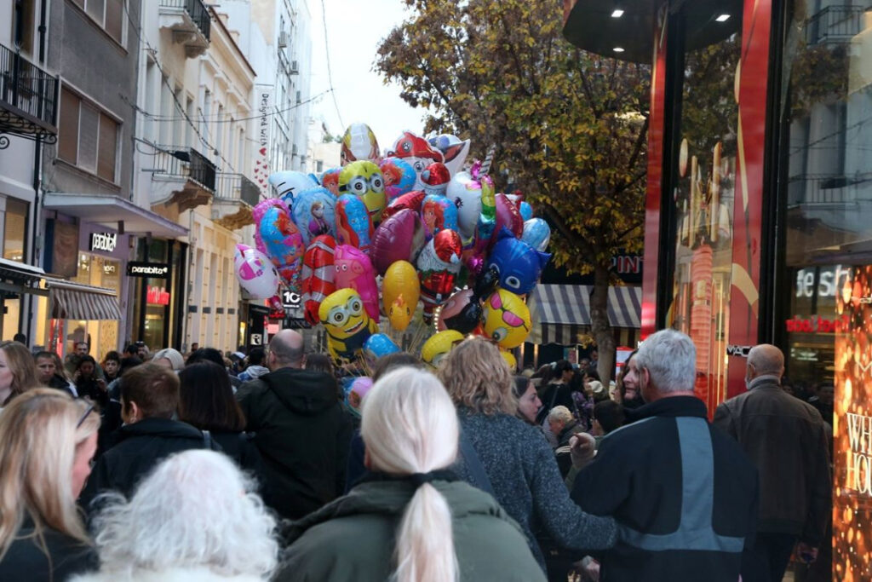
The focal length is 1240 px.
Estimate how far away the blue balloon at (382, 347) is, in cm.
1246.9
